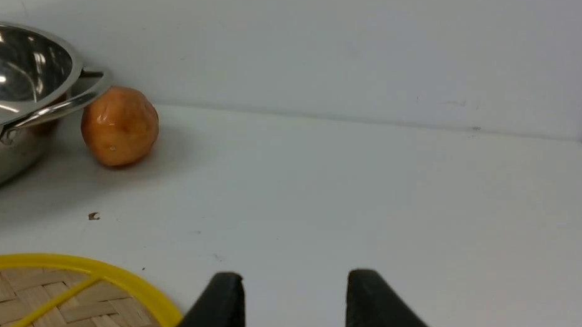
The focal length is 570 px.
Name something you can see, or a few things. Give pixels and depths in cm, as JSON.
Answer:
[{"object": "lid", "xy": [24, 318], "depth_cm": 29.3}]

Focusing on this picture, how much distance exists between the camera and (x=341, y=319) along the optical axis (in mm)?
350

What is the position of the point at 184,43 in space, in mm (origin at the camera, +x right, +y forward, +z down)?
(-111, 591, -125)

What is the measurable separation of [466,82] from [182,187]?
0.309 meters

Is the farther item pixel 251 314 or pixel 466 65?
pixel 466 65

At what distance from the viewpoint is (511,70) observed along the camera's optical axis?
57.2cm

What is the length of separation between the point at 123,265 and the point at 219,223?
8.0 cm

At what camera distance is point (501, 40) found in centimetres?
55.8

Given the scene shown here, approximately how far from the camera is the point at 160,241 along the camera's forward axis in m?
0.406

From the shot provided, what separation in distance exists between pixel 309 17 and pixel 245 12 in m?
0.064

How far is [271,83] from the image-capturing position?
1.985 feet

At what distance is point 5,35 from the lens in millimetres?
566

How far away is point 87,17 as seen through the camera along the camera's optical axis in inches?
23.09

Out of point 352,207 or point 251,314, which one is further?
point 352,207

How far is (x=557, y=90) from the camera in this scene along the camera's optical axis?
57.8 centimetres

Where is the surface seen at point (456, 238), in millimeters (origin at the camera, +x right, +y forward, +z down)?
(127, 436, 58)

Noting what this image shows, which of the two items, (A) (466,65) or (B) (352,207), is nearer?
(B) (352,207)

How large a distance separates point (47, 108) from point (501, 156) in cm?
41.4
